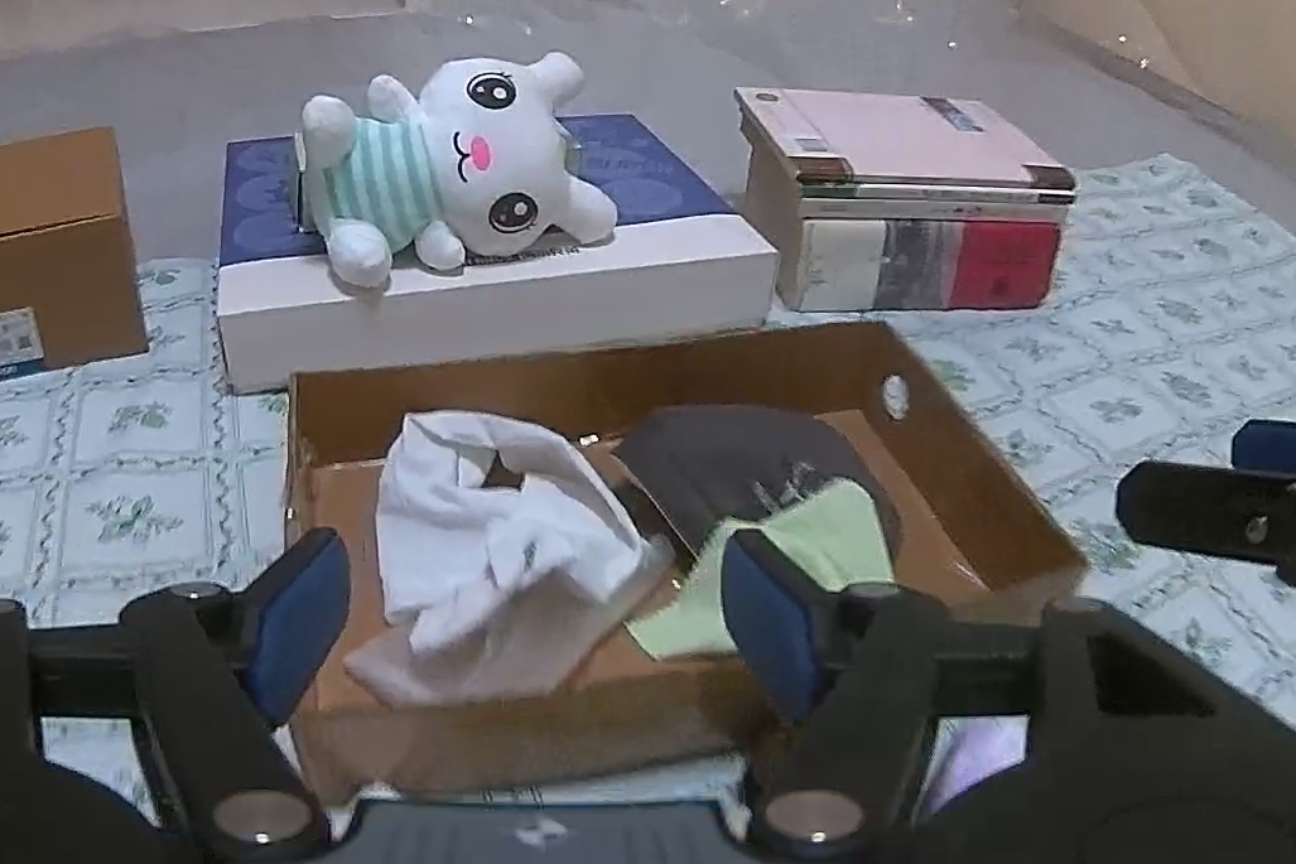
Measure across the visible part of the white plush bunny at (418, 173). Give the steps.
Actual size ≈ 16.0 cm
Edge pixels: (305, 198), (565, 141)
Size in the image = √((565 − 305)² + (198 − 141)²) = 266 px
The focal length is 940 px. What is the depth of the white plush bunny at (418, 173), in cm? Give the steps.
Distance from the camera = focal length × actual size ÷ size in the image = 940 × 16.0 ÷ 266 = 56.5 cm
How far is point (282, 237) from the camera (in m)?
0.59
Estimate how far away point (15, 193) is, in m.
0.55
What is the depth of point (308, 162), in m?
0.53
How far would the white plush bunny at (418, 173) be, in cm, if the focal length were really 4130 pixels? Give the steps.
Distance from the camera = focal length × actual size ÷ size in the image = 4130 × 16.0 ÷ 266 = 248.4 cm
